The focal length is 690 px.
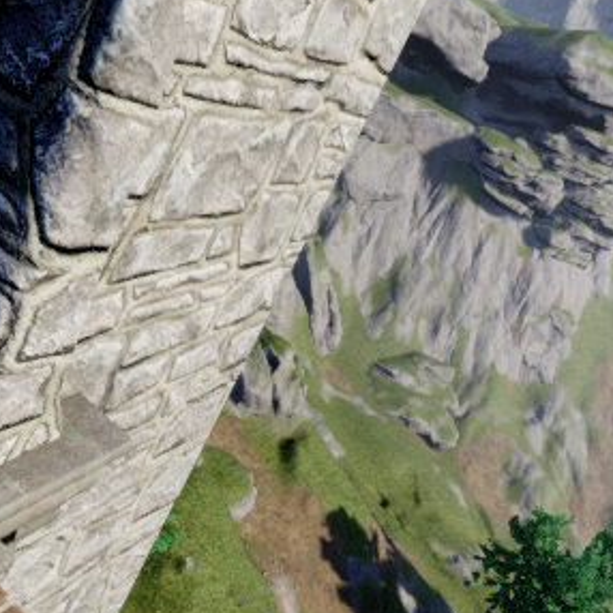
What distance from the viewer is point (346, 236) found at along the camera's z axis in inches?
3046

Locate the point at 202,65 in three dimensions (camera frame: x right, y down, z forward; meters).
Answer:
(-0.56, -1.34, 3.71)

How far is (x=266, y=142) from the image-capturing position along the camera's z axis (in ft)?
15.6

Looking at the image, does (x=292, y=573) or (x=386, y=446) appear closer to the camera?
(x=292, y=573)

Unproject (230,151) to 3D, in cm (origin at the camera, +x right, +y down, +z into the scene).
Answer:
(-48, -103, 446)

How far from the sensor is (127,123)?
10.6 ft

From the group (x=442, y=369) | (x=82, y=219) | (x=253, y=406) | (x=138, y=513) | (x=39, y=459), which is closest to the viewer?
(x=82, y=219)

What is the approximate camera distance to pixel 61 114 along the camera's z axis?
10.4ft

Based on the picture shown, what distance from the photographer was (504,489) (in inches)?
2947

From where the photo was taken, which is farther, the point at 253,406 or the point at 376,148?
the point at 376,148

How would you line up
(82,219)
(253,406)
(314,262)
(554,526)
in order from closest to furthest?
(82,219), (554,526), (253,406), (314,262)

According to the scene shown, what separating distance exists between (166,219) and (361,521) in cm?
4414

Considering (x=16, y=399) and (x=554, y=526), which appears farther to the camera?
(x=554, y=526)

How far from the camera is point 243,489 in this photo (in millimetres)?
33590

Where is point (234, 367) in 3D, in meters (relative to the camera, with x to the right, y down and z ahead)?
(-0.66, 0.54, 6.87)

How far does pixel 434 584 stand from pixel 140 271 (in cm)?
5219

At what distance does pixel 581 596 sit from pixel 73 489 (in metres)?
39.6

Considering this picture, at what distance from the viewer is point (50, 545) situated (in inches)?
235

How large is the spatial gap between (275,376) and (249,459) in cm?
553

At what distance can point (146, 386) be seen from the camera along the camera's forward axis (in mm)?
5601

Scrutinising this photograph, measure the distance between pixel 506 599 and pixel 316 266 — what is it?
3747 centimetres

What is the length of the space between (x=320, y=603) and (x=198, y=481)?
52.3ft

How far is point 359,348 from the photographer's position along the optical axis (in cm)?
7595
